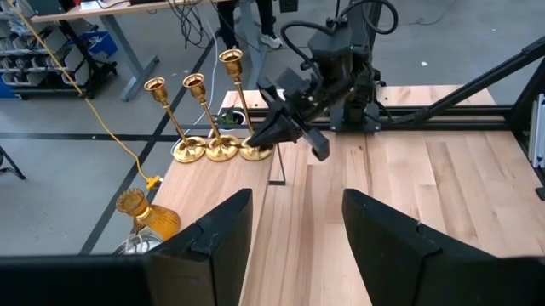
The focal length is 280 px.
extra depth of the spot at pixel (142,54) over the spot at pixel (191,167) ... 256.4 cm
the spot at pixel (432,153)–the spot at pixel (398,158) distance ... 8.0 cm
camera-to-spot at pixel (432,153) distance ... 64.2 cm
farther from camera (the spot at pixel (261,138) vs the spot at pixel (220,12)) ... the spot at pixel (220,12)
closest between the spot at pixel (27,154) and the spot at pixel (398,158) ... the spot at pixel (398,158)
estimated 3D distance, the spot at pixel (191,167) to the spot at pixel (261,138) ... 15.5 cm
